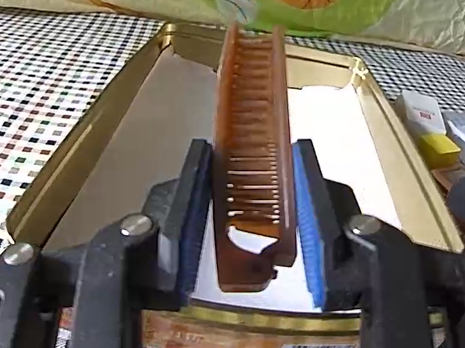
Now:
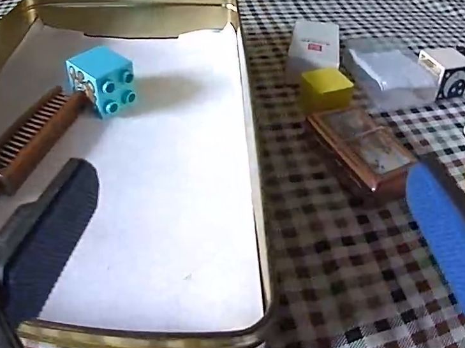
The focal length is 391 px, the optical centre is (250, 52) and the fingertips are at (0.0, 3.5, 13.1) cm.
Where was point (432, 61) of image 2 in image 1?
out of view
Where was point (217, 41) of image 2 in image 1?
[339, 98]
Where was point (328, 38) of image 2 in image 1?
[432, 109]
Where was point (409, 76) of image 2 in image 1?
out of view
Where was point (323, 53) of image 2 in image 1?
[432, 121]
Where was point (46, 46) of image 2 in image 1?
[179, 74]
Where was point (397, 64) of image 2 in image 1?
out of view
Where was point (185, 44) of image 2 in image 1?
[308, 96]
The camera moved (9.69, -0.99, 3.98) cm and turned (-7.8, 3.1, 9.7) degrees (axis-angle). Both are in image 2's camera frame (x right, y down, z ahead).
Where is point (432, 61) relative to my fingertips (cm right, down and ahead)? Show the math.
Same point in image 1: out of view, so can't triangulate
Estimated depth ≈ 28.7 cm
Right of the camera ≈ 14.4 cm
Down from the camera ≈ 0.7 cm
From the fingertips = (right, down, depth) - fingertips = (14.4, 0.7, 28.7) - (0.0, 3.5, 13.1) = (14.4, -2.8, 15.6) cm
Between the fingers? no
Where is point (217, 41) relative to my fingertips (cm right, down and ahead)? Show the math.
Same point in image 1: (339, 98)
Lens distortion: small
Without the rotation = (339, 98) rotated by (7.8, -3.1, -9.7) degrees = (319, 31)
Shift in x = 319 - 217 = 102 px
Pixels from centre = 319 - 250 = 69 px
Depth = (focal length · move right - pixels from centre · move ahead) / shift = (391 · 9.69 - 69 · 3.98) / 102 = (3788.79 - 274.62) / 102 = 3514.17 / 102 = 34.5 cm
Right of the camera = (x - centre x) · depth / focal length = (217 - 250) · 34.5 / 391 = -2.9 cm
Down from the camera = (y - centre y) · depth / focal length = (41 - 52) · 34.5 / 391 = -1.0 cm
From the fingertips = (right, down, depth) - fingertips = (-2.9, -1.0, 34.5) - (0.0, 3.5, 13.1) = (-2.9, -4.5, 21.4) cm
Between the fingers? no
